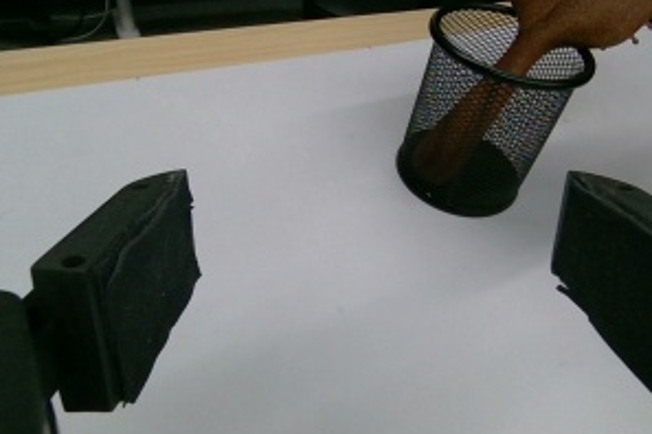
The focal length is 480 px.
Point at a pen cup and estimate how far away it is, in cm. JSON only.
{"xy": [473, 29], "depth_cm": 28.4}
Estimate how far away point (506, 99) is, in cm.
23.7
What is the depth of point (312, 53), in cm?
44.3
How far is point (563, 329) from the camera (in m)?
0.247
